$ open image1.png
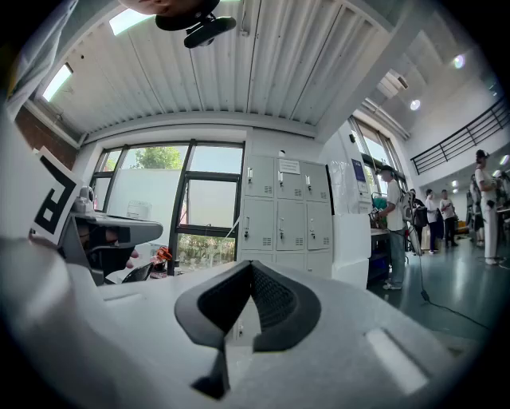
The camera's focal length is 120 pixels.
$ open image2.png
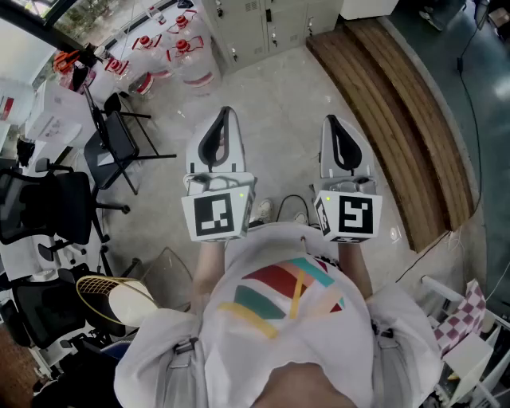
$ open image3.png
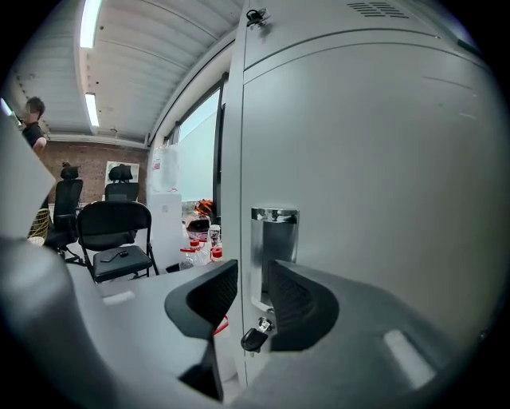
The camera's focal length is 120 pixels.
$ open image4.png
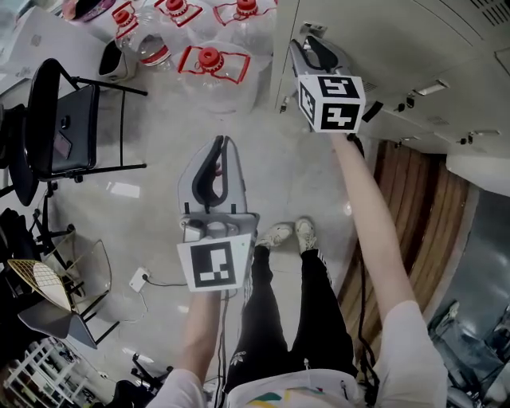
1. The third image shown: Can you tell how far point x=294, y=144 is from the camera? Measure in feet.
I'd estimate 0.3ft.
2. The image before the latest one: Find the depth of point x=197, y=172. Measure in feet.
Depth: 5.3ft.
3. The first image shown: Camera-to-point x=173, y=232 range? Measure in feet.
Estimated at 4.8ft.
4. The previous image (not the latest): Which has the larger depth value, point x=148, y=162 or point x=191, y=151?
Point x=148, y=162 is the farther one.
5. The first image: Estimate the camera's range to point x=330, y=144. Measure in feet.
6.2ft from the camera.
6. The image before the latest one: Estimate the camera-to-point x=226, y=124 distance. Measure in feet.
Somewhere near 0.4ft.
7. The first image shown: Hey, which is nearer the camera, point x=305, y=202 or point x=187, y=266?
Looks like point x=305, y=202.
